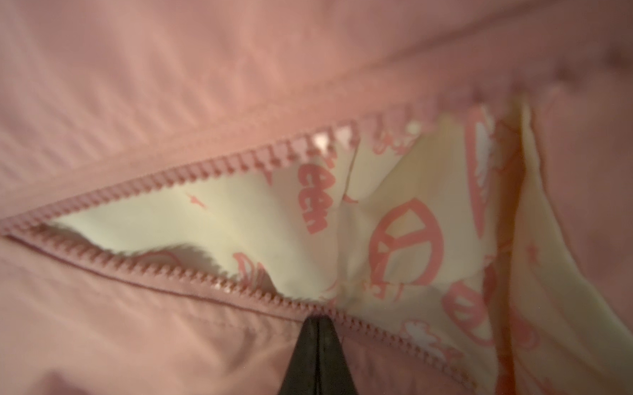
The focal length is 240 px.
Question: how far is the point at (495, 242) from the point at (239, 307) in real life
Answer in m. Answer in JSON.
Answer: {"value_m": 0.094}

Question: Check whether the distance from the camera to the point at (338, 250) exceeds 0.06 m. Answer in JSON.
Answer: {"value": true}

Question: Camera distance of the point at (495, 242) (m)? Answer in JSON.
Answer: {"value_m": 0.081}

